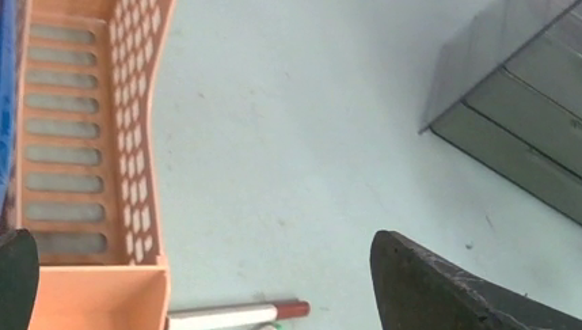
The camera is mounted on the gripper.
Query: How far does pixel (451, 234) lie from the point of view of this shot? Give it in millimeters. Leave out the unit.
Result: 586
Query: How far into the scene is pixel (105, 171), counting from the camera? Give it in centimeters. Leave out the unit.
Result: 43.1
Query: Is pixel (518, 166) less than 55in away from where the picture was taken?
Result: Yes
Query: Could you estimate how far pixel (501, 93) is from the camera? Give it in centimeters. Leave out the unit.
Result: 57.7
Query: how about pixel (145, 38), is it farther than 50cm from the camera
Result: No
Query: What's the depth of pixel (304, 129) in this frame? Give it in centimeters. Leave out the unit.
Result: 56.2
